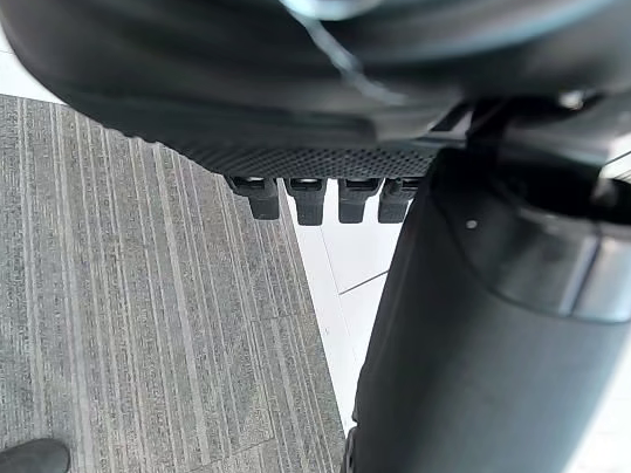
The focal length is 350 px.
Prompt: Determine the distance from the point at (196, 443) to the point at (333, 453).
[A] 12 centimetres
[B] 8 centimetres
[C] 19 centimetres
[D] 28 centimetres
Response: D

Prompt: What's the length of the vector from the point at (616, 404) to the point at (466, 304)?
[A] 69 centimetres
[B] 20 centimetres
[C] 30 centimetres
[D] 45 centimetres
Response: D

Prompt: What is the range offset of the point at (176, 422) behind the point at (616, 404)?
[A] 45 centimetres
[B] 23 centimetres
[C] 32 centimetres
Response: B

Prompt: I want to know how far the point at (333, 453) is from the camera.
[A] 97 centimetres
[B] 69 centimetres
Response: B

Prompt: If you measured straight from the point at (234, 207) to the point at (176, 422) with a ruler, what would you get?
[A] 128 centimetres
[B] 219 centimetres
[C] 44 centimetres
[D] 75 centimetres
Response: C

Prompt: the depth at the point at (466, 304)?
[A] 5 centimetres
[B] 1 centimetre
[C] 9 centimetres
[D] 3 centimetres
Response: A

